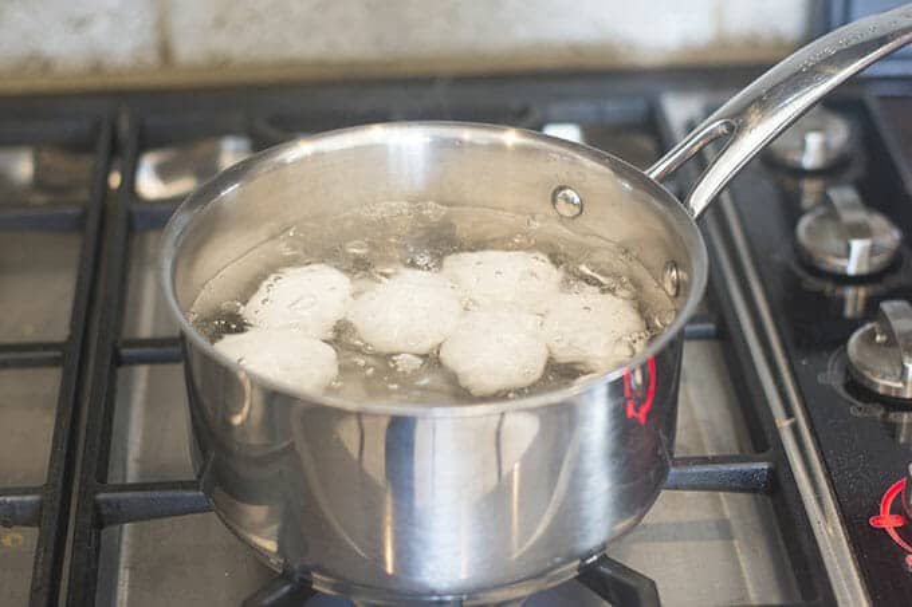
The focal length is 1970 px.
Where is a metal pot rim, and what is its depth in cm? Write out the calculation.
Position in the image: (428, 129)
Edge pixels: (162, 237), (706, 278)
Span in the image = √((706 − 162)² + (278 − 237)²) = 546 px
Physical span ≈ 19.5 cm
Distance from the camera = focal length × physical span / span in the image = 1970 × 19.5 / 546 = 70.4 cm
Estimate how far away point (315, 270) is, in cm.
75.1
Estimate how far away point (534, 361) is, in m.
0.70
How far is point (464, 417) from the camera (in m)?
0.61
